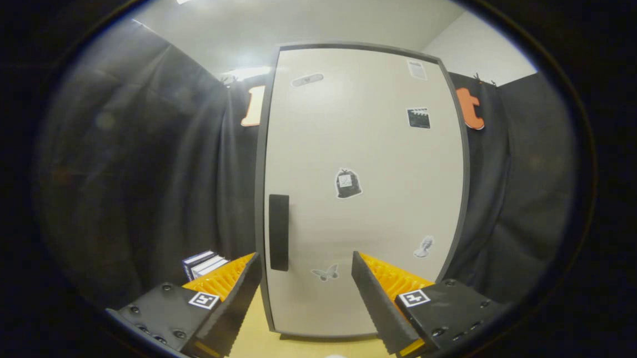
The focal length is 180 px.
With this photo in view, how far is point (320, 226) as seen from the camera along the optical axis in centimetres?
28.2

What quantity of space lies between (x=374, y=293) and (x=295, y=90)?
1.076 ft

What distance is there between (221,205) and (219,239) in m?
0.235

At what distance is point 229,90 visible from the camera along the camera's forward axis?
3.232 feet

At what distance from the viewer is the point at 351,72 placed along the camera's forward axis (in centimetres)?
26.6

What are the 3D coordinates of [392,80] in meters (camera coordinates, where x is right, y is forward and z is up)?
(0.133, 0.259, 0.200)

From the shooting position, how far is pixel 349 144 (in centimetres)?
27.3

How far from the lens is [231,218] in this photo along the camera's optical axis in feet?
2.894

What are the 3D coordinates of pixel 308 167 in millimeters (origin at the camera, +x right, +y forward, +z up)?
(-15, 281, 20)

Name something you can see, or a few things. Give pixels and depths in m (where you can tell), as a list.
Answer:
- yellowish floor (262, 353)
- shoe cabinet door (362, 187): 0.274 m

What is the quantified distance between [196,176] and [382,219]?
88.5cm

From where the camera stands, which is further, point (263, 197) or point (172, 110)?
point (172, 110)

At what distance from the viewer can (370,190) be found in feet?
0.894

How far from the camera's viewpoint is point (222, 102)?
0.936m

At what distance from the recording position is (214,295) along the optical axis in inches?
2.46

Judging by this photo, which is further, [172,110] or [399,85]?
[172,110]

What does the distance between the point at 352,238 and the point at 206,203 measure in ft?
2.809

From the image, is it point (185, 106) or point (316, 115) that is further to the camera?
point (185, 106)
